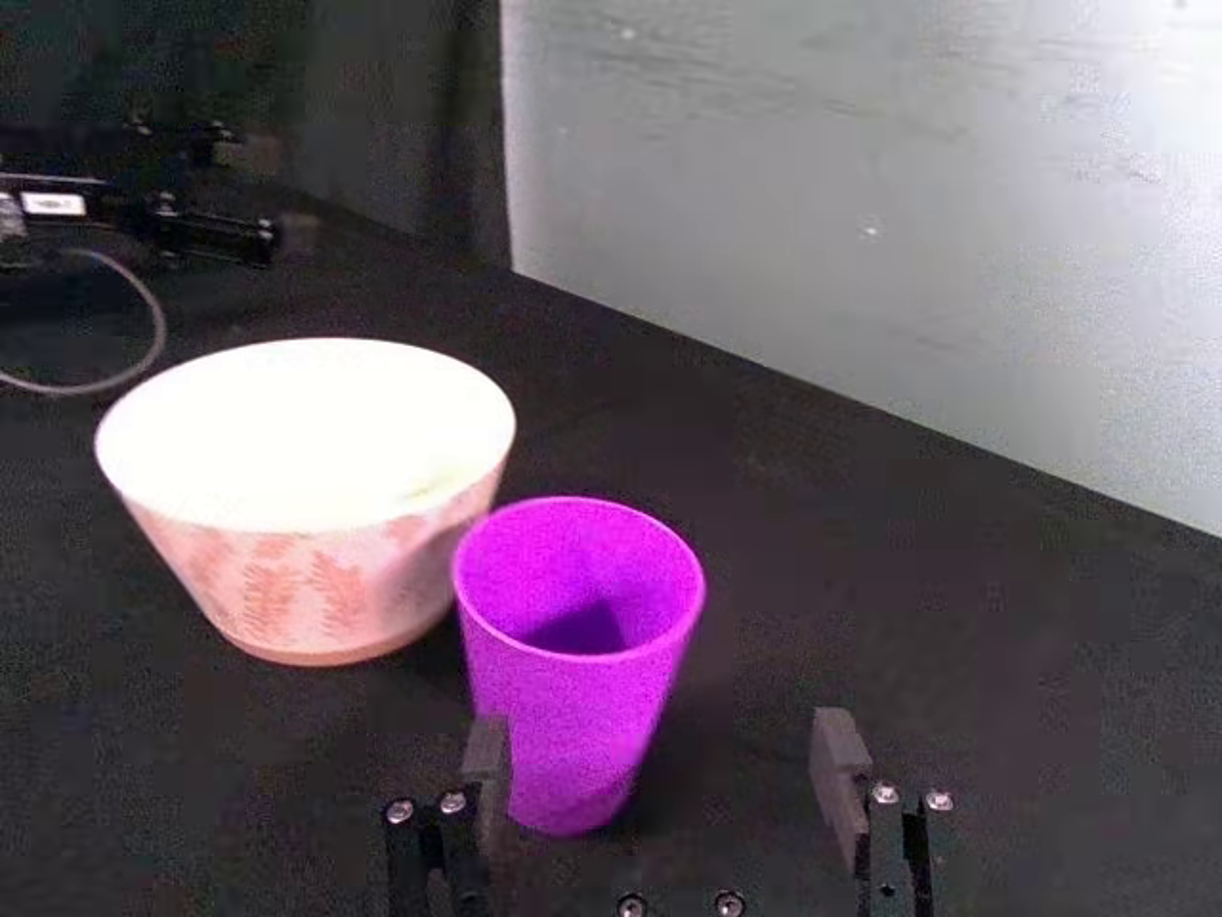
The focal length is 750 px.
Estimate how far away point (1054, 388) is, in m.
0.69
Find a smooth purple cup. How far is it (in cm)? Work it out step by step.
Location: (579, 591)
Edges: (565, 498), (617, 811)
Size in pixels = √((617 - 565)² + (811 - 498)²) = 317 px
Physical size ≈ 9.3 cm
Depth = focal length × physical size / size in pixels = 750 × 9.3 / 317 = 22.0 cm
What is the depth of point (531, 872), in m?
0.21
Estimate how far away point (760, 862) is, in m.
0.22
